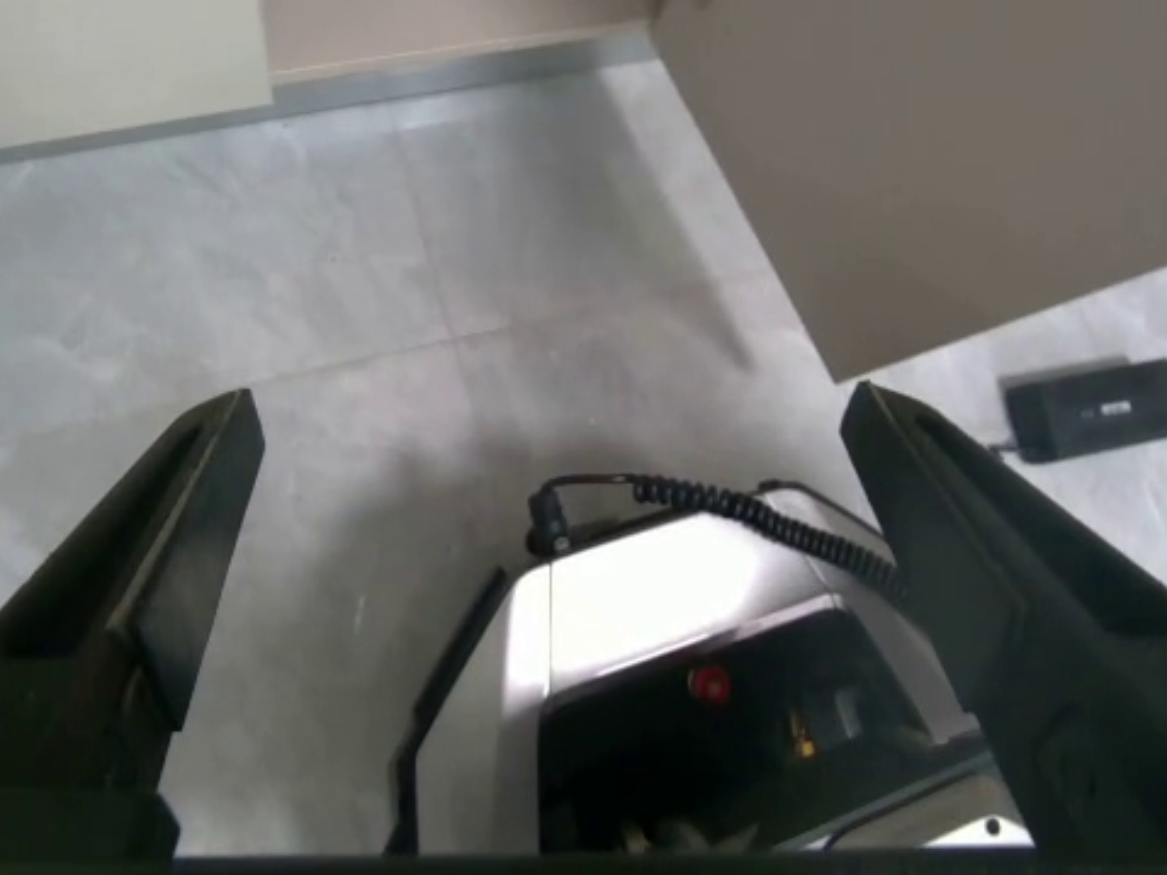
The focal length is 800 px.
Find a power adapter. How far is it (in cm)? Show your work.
Position in the image: (1092, 404)
Endpoints: (1090, 370), (1105, 448)
Size in the image = √((1105 − 1090)² + (448 − 370)²) = 79 px
True size ≈ 8.9 cm
Depth = focal length × true size ÷ size in the image = 800 × 8.9 ÷ 79 = 90.1 cm
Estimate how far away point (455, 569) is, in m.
0.759
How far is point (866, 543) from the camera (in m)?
0.579
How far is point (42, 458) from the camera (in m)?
0.699
